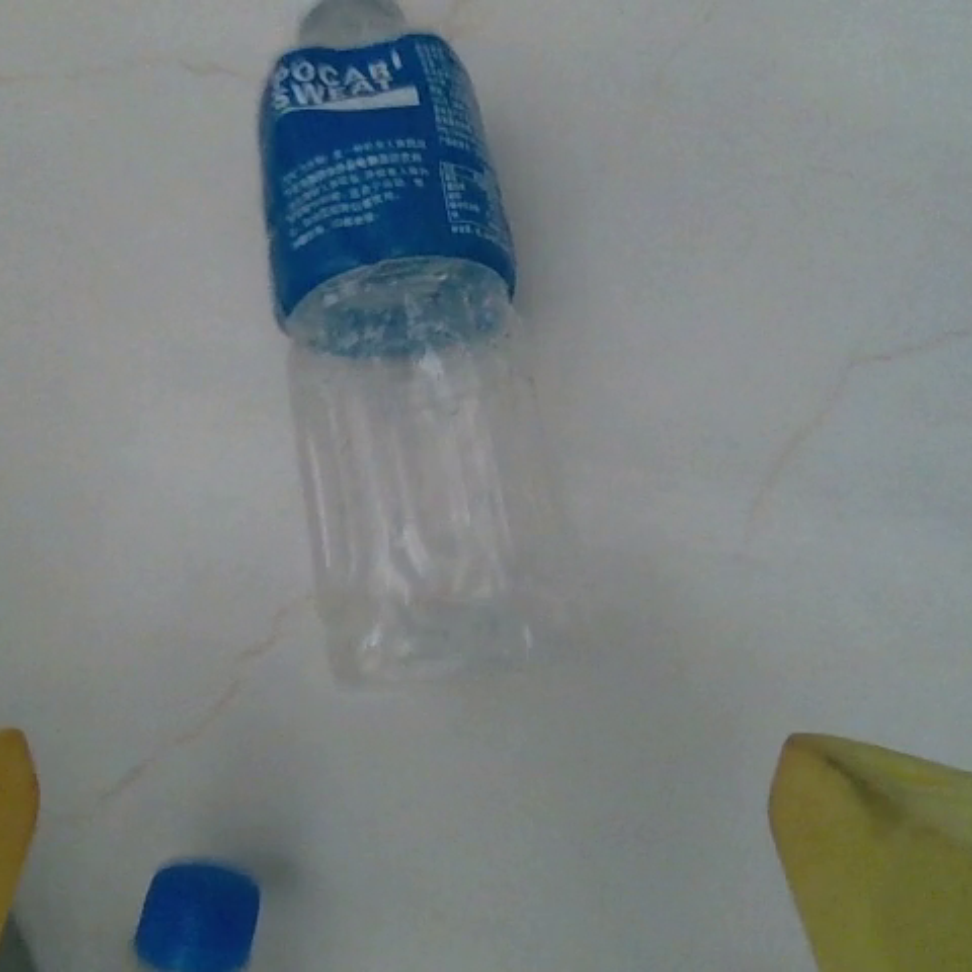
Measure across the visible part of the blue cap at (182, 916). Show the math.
Physical span ≈ 3.0 cm
Edge pixels: (140, 916), (258, 916)
Span in pixels = 258 - 140 = 118 px
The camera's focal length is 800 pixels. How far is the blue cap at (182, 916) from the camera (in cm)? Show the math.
Depth = focal length * physical span / span in pixels = 800 * 3.0 / 118 = 20.3 cm
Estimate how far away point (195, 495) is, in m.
0.26
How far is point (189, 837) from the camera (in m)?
0.24
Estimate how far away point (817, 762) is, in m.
0.09
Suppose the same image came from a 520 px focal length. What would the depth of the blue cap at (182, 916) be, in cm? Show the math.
Depth = focal length * physical span / span in pixels = 520 * 3.0 / 118 = 13.2 cm
